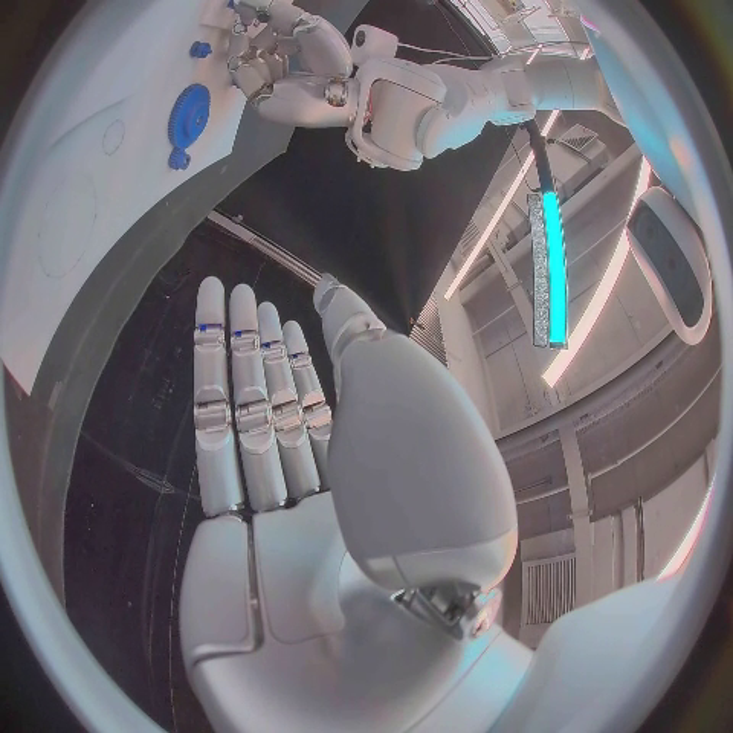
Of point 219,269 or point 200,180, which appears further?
point 219,269

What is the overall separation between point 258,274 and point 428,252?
1.025 m

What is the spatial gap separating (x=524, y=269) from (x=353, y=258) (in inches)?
107.45

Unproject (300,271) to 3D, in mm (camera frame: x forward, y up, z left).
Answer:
(1004, 399, 314)

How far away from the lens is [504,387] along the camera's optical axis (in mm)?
2275

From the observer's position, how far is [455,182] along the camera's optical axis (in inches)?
39.03

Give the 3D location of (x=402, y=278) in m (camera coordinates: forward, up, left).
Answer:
(1.282, 0.460, -0.275)

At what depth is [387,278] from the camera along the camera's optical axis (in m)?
1.247

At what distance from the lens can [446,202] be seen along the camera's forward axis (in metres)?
1.055

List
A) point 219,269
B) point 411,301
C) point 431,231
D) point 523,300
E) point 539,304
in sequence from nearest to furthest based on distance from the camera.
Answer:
point 539,304 < point 219,269 < point 431,231 < point 411,301 < point 523,300

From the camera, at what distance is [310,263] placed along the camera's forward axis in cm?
104.5

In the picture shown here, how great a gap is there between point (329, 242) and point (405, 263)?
501mm

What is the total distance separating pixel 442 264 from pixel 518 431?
4.791 ft

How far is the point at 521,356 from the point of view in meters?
2.203

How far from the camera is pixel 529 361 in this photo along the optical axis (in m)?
2.098

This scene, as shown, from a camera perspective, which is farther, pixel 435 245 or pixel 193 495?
pixel 435 245

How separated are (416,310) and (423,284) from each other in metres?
0.169

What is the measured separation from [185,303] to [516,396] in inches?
121.13

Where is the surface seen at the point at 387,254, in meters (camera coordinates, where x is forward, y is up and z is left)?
(1.150, 0.535, -0.160)

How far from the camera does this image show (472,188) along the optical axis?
40.75 inches

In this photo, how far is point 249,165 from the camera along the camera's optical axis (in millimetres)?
342

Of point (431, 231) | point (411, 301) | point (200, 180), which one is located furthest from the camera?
point (411, 301)

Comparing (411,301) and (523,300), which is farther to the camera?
(523,300)
